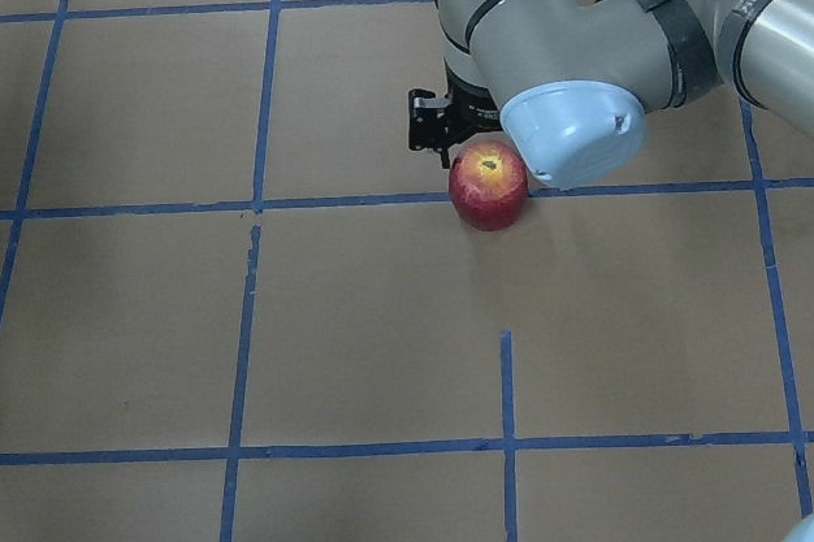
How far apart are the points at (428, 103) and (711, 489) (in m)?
0.40
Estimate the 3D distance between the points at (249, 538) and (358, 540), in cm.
9.3
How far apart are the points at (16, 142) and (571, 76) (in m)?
0.69
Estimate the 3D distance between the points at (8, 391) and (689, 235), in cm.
64.6
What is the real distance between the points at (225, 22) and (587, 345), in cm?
52.6
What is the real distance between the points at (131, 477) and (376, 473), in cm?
21.6
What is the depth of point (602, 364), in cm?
80.7
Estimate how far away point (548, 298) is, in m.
0.84
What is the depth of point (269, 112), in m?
0.94
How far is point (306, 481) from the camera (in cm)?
78.0
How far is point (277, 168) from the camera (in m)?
0.91
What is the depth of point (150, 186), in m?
0.91
